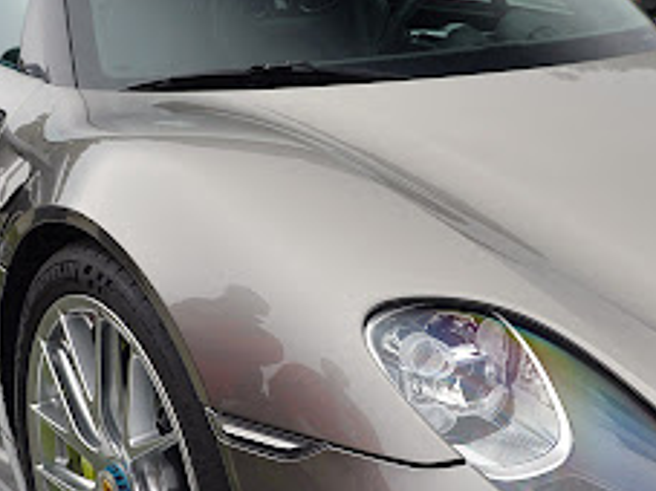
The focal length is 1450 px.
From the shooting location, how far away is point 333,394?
5.96 feet

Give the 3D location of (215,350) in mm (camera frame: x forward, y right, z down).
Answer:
(1962, -148, 142)

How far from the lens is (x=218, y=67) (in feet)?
8.84

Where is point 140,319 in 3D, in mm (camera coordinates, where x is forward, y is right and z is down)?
(2136, -268, 108)

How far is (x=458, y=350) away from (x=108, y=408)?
2.24 ft

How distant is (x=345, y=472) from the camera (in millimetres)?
1780

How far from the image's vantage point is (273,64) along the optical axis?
2717 millimetres

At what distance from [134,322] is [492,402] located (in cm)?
59

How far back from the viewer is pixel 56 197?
7.73 ft

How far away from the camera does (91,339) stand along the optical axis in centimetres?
233

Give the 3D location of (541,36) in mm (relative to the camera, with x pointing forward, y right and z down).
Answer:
(2956, 436, -425)

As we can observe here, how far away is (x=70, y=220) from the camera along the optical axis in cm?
230

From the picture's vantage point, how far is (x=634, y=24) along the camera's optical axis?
3.12m

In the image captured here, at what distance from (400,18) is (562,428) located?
1350 millimetres

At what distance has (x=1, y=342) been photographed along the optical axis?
8.59 feet

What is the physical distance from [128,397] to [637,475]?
2.78 ft
